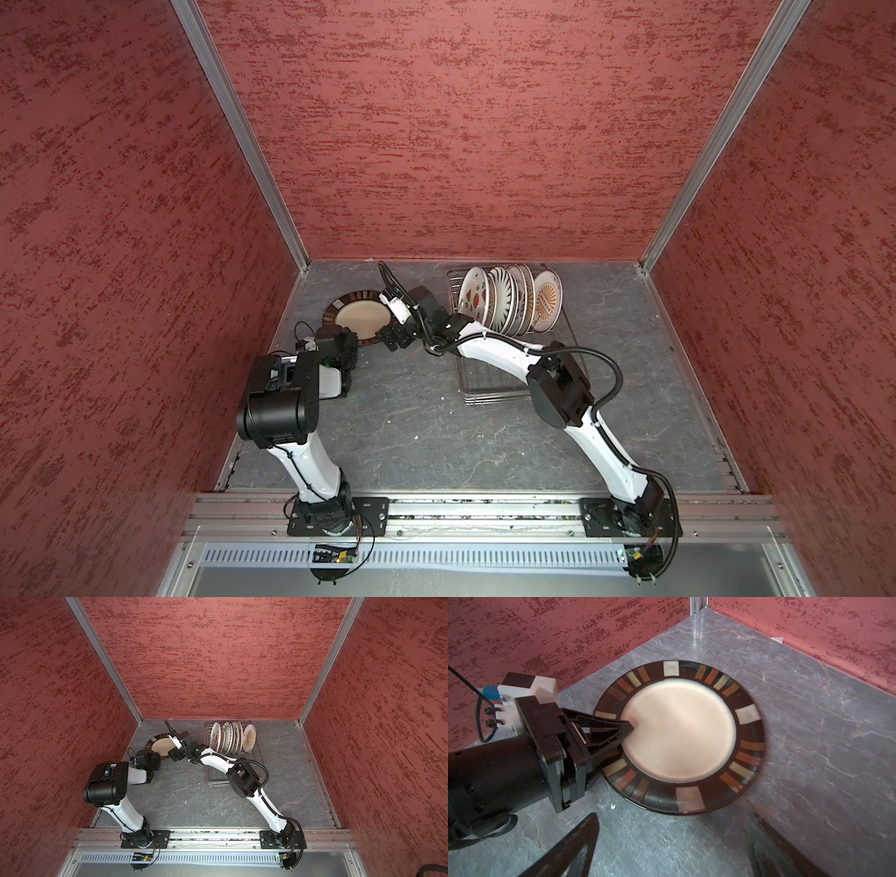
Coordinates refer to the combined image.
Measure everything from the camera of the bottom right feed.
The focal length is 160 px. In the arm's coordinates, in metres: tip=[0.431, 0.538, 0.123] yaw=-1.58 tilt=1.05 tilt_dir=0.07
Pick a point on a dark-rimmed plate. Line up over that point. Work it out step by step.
Dark-rimmed plate: at (678, 732)
Going straight down, the gripper lands at: (679, 832)
Error right in the picture ≈ 0.004 m
Error up in the picture ≈ 0.114 m
Picture right, in the arm's axes = (cos(yaw), sin(yaw)) = (cos(-1.58), sin(-1.58)) = (-0.009, -1.000)
Picture up, in the arm's axes = (-sin(yaw), cos(yaw)) = (1.000, -0.009)
Move = error right × picture right + error up × picture up = 0.004 × (-0.009, -1.000) + 0.114 × (1.000, -0.009) = (0.114, -0.005) m
Target = tip + move = (0.431, 0.538) + (0.114, -0.005) = (0.545, 0.533) m
Length of the move = √(0.114² + (-0.005)²) = 0.114 m
Lined up before moving (within 0.02 m)? 0.114 ≥ 0.02, so no
